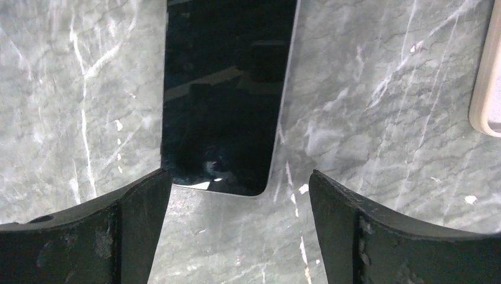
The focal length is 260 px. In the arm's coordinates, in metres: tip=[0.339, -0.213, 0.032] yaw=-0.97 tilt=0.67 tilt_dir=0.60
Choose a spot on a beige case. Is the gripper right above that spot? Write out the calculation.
Beige case: pixel (487, 84)
Spot straight below the gripper: (240, 165)
Offset right in the picture: about 0.139 m
Offset up in the picture: about 0.053 m
Picture right, in the arm's axes = (cos(yaw), sin(yaw)) = (cos(-0.97), sin(-0.97)) = (0.565, -0.825)
Picture up, in the arm's axes = (-sin(yaw), cos(yaw)) = (0.825, 0.565)
Move = offset right * picture right + offset up * picture up = 0.139 * (0.565, -0.825) + 0.053 * (0.825, 0.565) = (0.122, -0.085) m
New position = tip + move = (0.339, -0.213) + (0.122, -0.085) = (0.461, -0.298) m
Distance to move = sqrt(0.122^2 + (-0.085)^2) = 0.149 m
Lined up (within 0.02 m)? 0.149 >= 0.02, so no
